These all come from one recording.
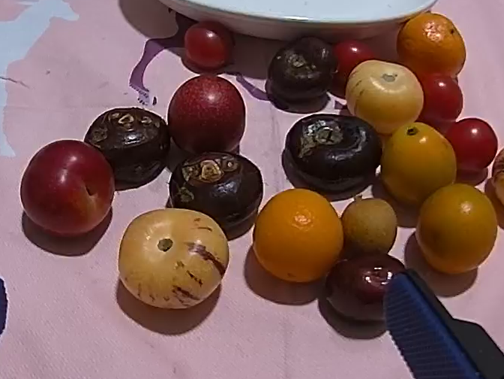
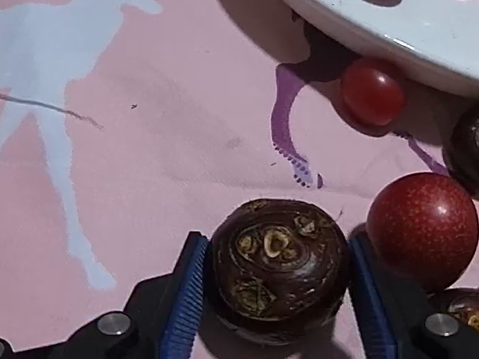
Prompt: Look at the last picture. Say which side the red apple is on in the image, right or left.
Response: right

